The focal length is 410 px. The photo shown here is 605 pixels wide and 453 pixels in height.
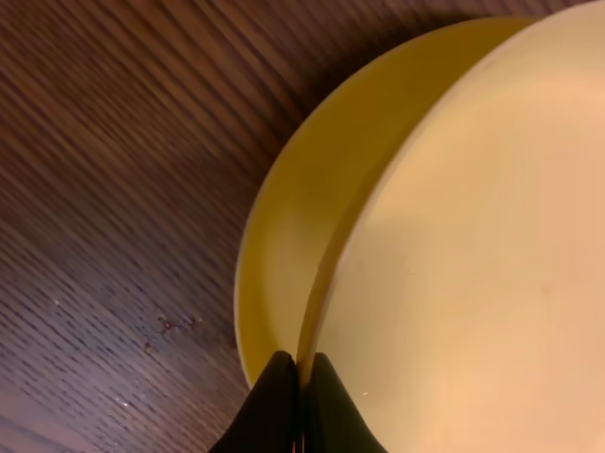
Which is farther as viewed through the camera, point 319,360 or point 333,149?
point 333,149

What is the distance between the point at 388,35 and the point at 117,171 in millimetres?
110

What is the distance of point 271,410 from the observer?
66 millimetres

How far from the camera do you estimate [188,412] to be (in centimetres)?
16.7

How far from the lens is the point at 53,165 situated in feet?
0.461

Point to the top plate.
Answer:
(526,239)

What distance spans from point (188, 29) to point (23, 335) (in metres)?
0.127

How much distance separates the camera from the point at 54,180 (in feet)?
0.465

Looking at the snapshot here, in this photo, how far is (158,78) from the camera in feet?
0.461

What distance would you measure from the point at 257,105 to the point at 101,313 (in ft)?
0.321

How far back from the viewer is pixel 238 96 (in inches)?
5.73

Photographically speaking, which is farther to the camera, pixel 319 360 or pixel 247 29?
pixel 247 29

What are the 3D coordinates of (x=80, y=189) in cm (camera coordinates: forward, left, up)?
(14.4, 7.9, 1.3)

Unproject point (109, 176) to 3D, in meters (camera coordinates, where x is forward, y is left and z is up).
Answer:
(0.144, 0.069, 0.018)

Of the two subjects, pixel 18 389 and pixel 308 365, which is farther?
pixel 18 389

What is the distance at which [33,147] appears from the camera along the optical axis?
139 mm

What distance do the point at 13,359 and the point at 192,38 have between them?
0.136 metres

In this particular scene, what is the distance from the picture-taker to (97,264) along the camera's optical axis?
150 mm
